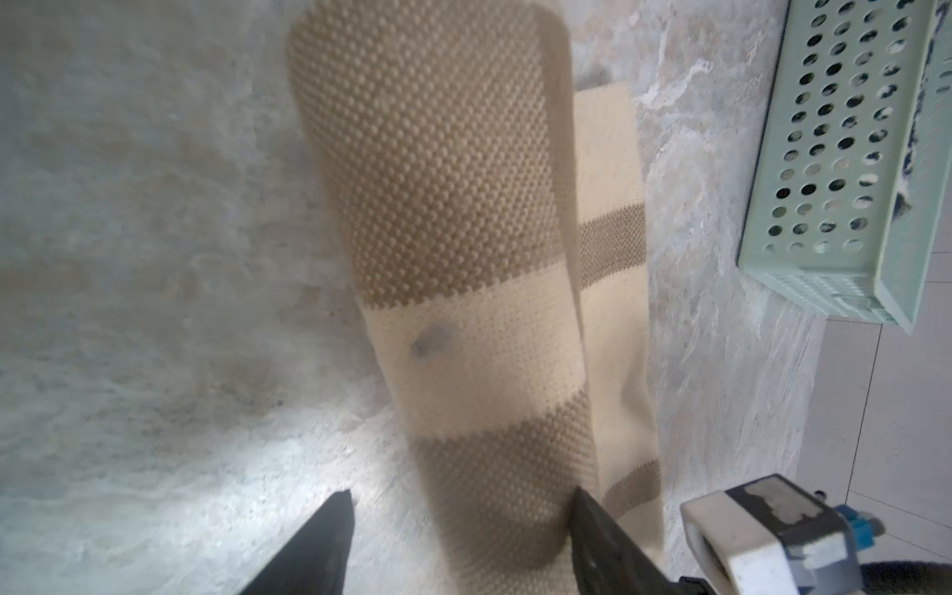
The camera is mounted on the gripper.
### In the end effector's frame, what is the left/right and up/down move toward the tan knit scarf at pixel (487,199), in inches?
To center the tan knit scarf at pixel (487,199) on the tool axis, the gripper moves 0.2 inches to the right and 3.0 inches up.

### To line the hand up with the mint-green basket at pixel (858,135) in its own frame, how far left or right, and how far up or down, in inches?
Go 11.3 inches to the right and 3.3 inches up.

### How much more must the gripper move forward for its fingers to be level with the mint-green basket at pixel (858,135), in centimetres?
20.8 centimetres ahead.

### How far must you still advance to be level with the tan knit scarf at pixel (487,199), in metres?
I'd say 0.011 metres.

